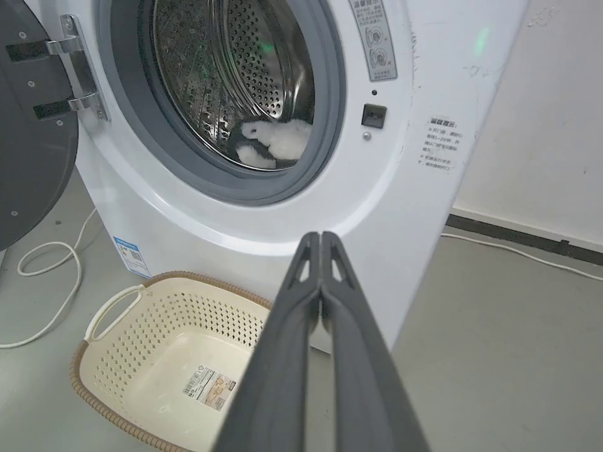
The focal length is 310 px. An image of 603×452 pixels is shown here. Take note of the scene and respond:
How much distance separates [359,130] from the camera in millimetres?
321

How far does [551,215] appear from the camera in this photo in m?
0.76

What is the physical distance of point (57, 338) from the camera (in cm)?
63.6

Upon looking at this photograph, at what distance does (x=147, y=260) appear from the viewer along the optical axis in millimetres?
656

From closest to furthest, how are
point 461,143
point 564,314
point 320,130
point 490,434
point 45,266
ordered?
1. point 461,143
2. point 320,130
3. point 490,434
4. point 564,314
5. point 45,266

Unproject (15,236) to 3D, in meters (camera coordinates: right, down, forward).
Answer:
(-0.434, 0.016, 0.467)

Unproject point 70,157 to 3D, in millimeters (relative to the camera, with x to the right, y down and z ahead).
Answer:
(-341, -101, 458)

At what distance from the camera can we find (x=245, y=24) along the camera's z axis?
637mm

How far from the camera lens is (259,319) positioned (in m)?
0.55

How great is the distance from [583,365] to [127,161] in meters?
0.95

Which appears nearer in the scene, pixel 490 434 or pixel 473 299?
pixel 490 434

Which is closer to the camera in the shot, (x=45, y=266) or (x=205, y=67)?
(x=205, y=67)

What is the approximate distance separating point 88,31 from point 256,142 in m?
0.28

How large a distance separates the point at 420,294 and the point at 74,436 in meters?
0.72

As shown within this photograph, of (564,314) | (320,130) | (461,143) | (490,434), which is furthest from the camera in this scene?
(564,314)

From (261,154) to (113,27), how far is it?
26.2cm

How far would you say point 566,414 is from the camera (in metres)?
0.52

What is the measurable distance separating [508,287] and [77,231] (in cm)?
116.7

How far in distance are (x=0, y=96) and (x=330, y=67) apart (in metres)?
0.41

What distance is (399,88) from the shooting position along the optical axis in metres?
0.28

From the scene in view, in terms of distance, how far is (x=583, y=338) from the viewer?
0.63 meters

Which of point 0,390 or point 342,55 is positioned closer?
point 342,55

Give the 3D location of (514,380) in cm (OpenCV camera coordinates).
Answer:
(41.4, 30.1, 57.2)
